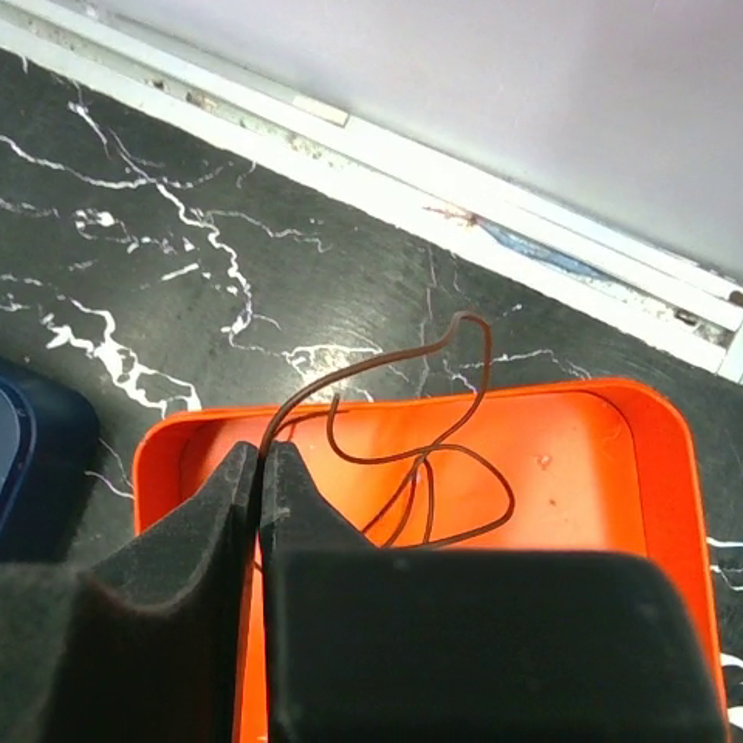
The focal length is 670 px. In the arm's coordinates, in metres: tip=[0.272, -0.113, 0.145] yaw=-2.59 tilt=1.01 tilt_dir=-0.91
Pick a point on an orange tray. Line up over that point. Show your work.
Orange tray: at (587, 445)
Where the gripper would land: (330, 460)
Gap right in the picture ≈ 0.101 m
Gap up in the picture ≈ 0.005 m
Picture right, in the arm's axes = (cos(yaw), sin(yaw)) = (cos(-2.59), sin(-2.59)) = (-0.852, -0.524)
Picture up, in the arm's axes = (-sin(yaw), cos(yaw)) = (0.524, -0.852)
Move = gap right · picture right + gap up · picture up = 0.101 · (-0.852, -0.524) + 0.005 · (0.524, -0.852) = (-0.083, -0.057) m
Goal = tip + move = (0.272, -0.113) + (-0.083, -0.057) = (0.189, -0.170) m
Length of the move = √((-0.083)² + (-0.057)²) = 0.101 m
Already lined up (within 0.02 m)? 0.101 ≥ 0.02, so no
